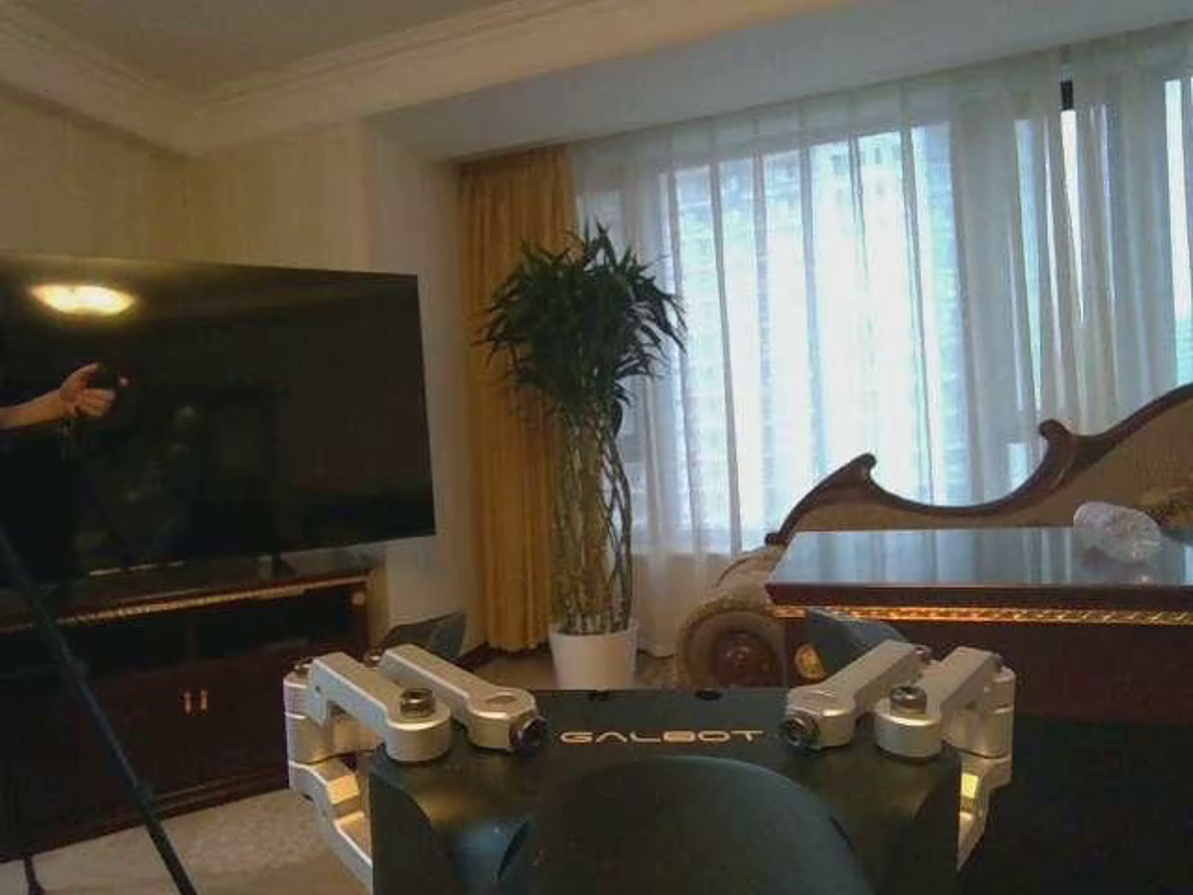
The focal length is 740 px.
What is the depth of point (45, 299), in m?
2.00
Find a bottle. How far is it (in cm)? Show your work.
Location: (1124, 532)
Opposite edges: (1109, 554), (1124, 508)
Size in the image = sqrt((1124 - 1109)^2 + (554 - 508)^2) = 48 px
Physical size: about 6.0 cm
Depth = focal length * physical size / size in the image = 740 * 6.0 / 48 = 92.5 cm
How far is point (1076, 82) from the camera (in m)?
2.73
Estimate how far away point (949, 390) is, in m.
2.89
